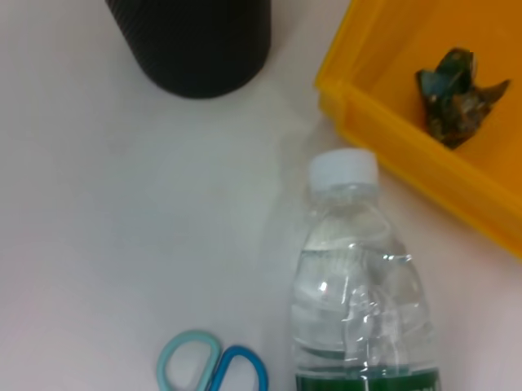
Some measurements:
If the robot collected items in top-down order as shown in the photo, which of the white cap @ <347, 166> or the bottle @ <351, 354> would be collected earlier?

the white cap

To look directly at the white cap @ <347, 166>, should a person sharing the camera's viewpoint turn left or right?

right

